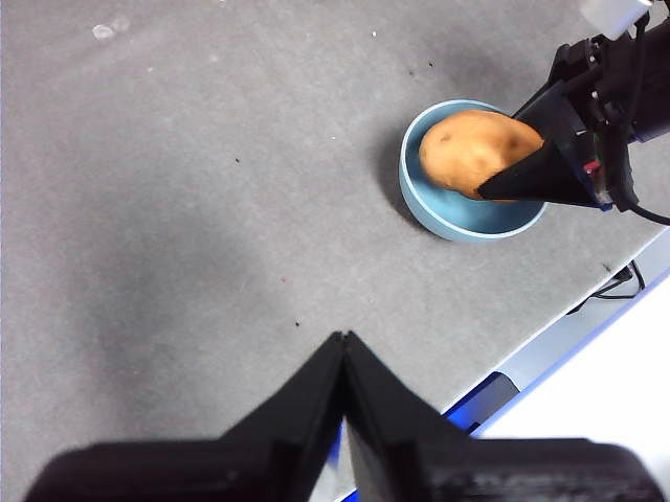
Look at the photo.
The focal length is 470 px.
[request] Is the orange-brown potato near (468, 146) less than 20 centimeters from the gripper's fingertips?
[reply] No.
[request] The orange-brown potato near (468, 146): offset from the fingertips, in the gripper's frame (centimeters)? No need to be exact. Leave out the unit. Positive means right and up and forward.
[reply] (9, 2, 24)
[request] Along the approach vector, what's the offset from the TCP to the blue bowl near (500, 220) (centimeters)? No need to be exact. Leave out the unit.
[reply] 26
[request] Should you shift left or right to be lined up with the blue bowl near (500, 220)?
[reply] right
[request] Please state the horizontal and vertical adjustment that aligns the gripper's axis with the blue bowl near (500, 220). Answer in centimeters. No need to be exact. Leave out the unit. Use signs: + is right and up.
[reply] (12, -4)
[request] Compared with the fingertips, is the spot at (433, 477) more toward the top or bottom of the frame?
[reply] Bottom.
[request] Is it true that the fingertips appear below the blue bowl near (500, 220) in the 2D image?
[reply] Yes.
